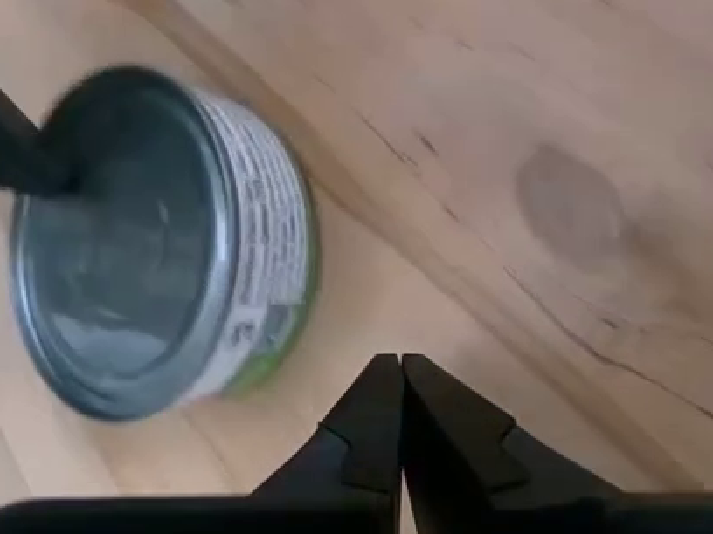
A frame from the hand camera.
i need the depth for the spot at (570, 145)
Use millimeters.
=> 114 mm
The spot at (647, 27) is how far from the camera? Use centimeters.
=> 11 cm
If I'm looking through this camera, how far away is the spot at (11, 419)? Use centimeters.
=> 22 cm
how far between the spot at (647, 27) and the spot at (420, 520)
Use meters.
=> 0.10 m
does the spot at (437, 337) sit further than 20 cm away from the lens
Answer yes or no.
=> no
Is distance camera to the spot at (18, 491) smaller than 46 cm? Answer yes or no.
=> yes
